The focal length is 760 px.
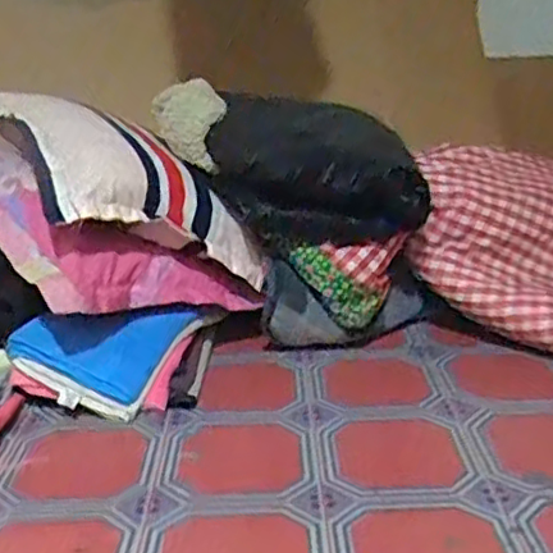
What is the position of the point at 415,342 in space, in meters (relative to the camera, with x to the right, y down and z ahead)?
(0.200, 0.095, 1.098)

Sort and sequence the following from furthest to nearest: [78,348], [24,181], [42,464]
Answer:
[24,181], [78,348], [42,464]

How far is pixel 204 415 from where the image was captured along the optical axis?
902 mm

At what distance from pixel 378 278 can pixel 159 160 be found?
329 mm

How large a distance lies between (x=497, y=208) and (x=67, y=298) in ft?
1.976

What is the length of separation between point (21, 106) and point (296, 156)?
1.340 ft

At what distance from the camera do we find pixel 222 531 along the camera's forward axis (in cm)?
70.0

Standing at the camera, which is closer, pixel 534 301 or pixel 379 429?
pixel 379 429

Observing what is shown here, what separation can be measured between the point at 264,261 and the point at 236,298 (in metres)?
0.066

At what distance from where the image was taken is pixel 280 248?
3.293 ft

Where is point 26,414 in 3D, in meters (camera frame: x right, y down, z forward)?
(-0.293, 0.161, 0.900)

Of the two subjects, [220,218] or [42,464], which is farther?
[220,218]

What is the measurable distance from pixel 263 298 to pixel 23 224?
323 mm

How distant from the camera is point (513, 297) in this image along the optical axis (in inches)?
40.97

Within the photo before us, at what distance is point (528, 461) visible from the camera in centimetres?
86.6

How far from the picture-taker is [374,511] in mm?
703

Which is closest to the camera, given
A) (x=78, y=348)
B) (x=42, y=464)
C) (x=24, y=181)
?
(x=42, y=464)

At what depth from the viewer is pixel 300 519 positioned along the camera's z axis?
70.5 cm

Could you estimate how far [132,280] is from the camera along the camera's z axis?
0.913m

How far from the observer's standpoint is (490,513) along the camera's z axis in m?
0.708

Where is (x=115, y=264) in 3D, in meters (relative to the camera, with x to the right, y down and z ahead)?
(-0.188, -0.014, 0.896)

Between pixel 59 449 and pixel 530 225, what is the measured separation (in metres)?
0.706
